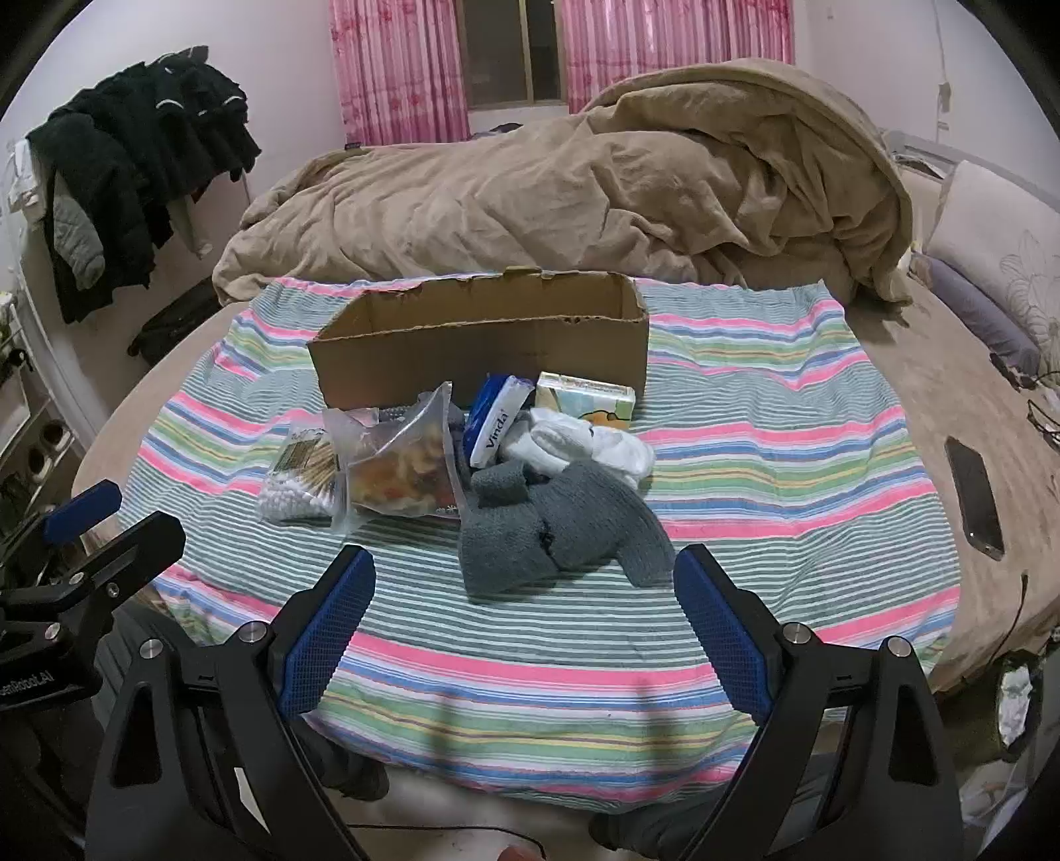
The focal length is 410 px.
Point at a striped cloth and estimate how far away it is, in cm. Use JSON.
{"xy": [576, 689], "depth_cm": 17.8}
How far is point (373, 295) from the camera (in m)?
0.373
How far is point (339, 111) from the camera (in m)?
2.028
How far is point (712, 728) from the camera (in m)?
0.150
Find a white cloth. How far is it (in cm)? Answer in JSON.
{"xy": [542, 438], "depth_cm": 23.4}
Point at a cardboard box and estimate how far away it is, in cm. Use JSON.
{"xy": [391, 345], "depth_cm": 27.2}
